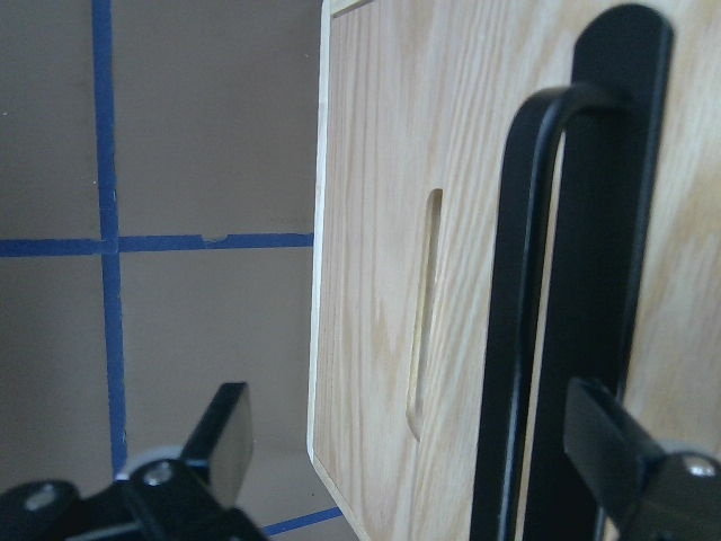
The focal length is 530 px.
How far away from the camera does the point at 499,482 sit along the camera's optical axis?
0.148 metres

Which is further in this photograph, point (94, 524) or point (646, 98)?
point (646, 98)

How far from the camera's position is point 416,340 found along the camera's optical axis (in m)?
0.258

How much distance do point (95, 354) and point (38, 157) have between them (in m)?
0.123

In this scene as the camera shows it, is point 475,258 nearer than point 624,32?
No

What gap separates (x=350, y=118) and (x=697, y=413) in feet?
0.781

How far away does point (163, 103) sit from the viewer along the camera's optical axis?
0.314 metres

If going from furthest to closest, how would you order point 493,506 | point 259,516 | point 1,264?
point 259,516 > point 1,264 > point 493,506

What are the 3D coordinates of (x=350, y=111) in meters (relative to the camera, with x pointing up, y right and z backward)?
(0.094, -0.011, -0.314)

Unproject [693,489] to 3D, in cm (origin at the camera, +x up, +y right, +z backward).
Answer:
(-4.0, 5.8, -9.4)

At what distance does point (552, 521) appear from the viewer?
0.544 feet

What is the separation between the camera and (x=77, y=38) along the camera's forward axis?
0.942ft

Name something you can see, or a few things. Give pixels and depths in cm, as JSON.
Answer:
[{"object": "handle", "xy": [518, 337], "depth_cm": 13.8}, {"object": "notch", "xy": [426, 316], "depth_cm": 25.0}]

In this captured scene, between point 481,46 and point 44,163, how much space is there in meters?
0.244

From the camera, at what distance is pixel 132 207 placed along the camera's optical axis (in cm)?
32.0

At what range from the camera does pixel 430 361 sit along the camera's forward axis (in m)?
0.245

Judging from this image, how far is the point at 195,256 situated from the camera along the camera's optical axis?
1.128 feet

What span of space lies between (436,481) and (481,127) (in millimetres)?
161
